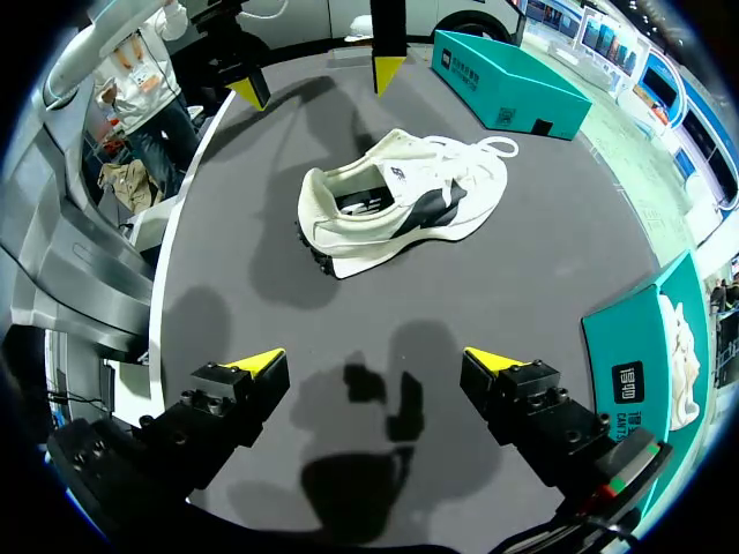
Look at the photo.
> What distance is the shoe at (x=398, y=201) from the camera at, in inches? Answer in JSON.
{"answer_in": 8.8}
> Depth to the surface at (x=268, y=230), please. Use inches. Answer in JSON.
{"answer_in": 12.5}
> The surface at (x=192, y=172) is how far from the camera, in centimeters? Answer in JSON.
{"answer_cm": 39.7}
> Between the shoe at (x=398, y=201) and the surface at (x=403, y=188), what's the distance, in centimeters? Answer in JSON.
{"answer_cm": 1.5}
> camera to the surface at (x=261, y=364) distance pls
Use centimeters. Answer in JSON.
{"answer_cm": 8.5}
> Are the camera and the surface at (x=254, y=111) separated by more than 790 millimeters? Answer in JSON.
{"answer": false}
